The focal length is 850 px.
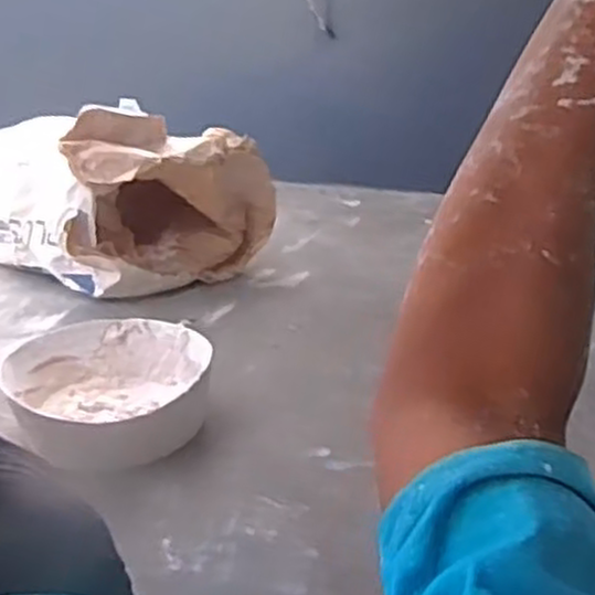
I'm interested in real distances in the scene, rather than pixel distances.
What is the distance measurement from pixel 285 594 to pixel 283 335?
44.3 cm

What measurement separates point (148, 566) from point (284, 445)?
0.190 m

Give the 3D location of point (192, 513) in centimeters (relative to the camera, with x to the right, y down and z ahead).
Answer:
(-8.2, 16.9, 66.8)

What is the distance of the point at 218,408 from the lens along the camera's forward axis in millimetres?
816

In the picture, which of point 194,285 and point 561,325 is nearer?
point 561,325

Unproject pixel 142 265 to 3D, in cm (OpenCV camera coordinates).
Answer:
(-19.2, -4.0, 104.8)

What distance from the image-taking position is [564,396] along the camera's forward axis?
0.396 metres

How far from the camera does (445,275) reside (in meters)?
0.402

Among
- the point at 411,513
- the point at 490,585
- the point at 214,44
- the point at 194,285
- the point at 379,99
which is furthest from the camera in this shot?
the point at 214,44

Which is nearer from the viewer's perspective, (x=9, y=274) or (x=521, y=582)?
(x=521, y=582)

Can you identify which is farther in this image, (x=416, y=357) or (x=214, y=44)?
(x=214, y=44)

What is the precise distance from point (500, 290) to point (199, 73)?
1339 mm

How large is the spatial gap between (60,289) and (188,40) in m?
0.778

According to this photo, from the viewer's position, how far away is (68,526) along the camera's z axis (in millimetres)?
384

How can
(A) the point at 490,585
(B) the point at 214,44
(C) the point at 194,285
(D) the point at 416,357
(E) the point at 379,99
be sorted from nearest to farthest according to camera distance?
1. (A) the point at 490,585
2. (D) the point at 416,357
3. (C) the point at 194,285
4. (E) the point at 379,99
5. (B) the point at 214,44

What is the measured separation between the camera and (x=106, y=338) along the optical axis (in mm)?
849

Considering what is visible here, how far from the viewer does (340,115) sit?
4.882 ft

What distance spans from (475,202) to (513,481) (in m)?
0.130

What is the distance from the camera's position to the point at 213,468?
72.8 cm

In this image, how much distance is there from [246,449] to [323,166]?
0.867 metres

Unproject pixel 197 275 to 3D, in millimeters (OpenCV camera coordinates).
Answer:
(-128, -28, 1083)

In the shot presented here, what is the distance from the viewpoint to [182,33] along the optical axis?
1.685m

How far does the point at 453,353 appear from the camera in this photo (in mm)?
395
